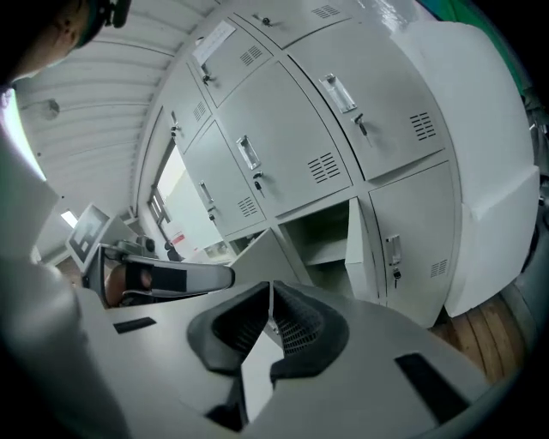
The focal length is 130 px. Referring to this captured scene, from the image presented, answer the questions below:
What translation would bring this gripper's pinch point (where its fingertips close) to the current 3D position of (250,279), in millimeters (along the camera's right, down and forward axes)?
(-47, 112, 218)

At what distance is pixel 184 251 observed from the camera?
1.44m

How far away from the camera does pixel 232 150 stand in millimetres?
408

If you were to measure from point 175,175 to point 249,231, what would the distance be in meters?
2.29

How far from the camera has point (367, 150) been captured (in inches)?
9.48

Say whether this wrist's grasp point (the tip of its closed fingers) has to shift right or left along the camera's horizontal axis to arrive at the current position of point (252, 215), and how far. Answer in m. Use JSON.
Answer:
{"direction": "left", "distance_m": 0.062}

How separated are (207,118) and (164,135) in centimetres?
192.0

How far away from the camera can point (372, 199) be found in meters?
0.28

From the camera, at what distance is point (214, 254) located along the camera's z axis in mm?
2281

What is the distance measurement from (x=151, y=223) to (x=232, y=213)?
3810mm

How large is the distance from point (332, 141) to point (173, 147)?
2.46 m

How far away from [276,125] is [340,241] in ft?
1.65

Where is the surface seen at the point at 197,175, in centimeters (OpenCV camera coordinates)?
(-33.4, -19.3, 52.8)

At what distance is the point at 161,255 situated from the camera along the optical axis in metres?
2.80

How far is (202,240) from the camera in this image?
216.1cm

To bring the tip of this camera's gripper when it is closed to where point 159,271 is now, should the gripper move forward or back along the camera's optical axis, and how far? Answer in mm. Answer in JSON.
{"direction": "back", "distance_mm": 22}

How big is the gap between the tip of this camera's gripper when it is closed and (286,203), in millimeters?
302

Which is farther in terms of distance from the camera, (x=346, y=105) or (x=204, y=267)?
(x=346, y=105)

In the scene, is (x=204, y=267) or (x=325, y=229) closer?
(x=204, y=267)

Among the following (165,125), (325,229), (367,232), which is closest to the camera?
(367,232)

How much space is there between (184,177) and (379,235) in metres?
2.33

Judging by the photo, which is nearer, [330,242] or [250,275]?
[250,275]

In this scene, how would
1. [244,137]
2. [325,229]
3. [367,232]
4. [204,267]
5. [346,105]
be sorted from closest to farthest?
[204,267] < [346,105] < [367,232] < [244,137] < [325,229]

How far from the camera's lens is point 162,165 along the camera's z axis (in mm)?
1981

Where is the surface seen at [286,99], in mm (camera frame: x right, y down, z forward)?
(40, -322, 277)

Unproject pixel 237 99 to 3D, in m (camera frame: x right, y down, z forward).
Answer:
(-0.111, -0.387, 0.327)

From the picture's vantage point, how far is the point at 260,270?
1.191 ft
